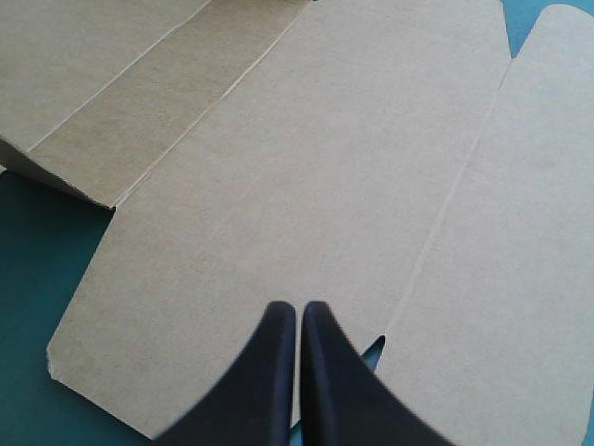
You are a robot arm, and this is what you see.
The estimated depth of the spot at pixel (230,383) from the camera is 8.4 centimeters.
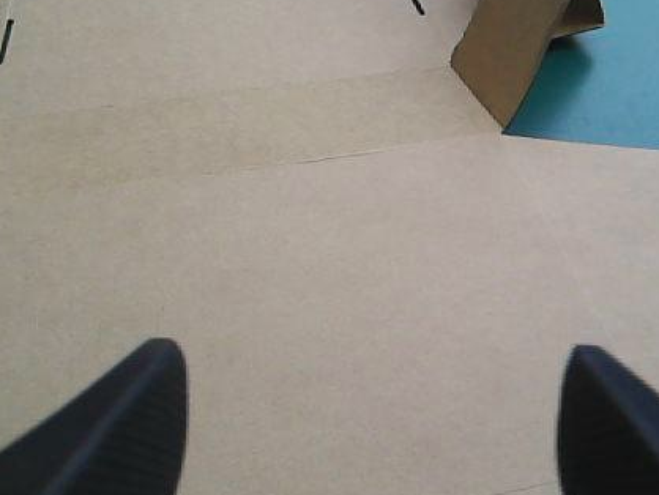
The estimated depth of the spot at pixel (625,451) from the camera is 9.5 centimeters.
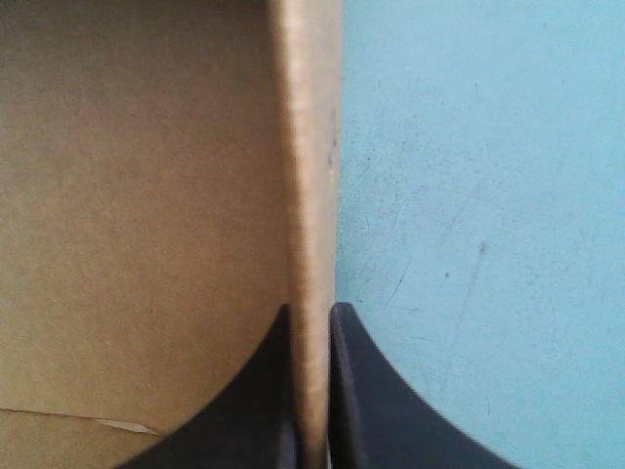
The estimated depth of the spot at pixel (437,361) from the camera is 37.8 centimeters.
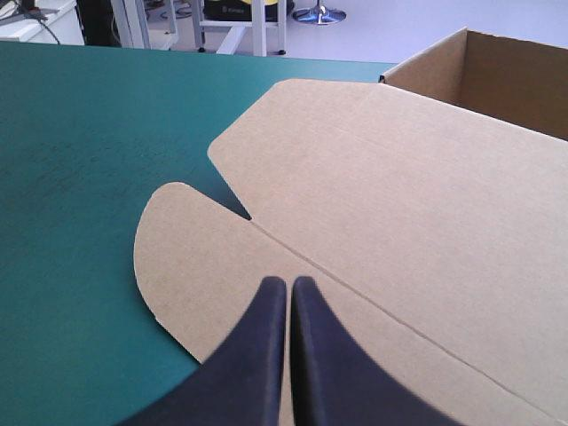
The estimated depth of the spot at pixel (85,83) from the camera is 64.1 centimeters.
